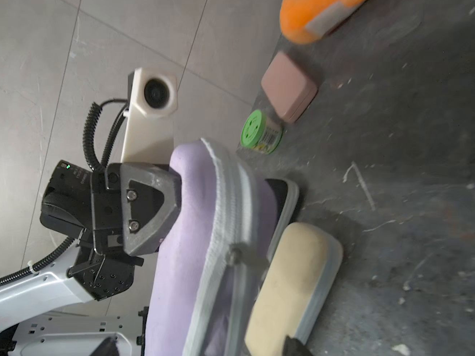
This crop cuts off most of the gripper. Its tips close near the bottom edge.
From the wrist camera view, is the pink case @ (289, 88) on the gripper's left side? Reply YES or NO.
NO
What distance is the pink case @ (289, 88) from the camera at?
Approximately 0.427 m
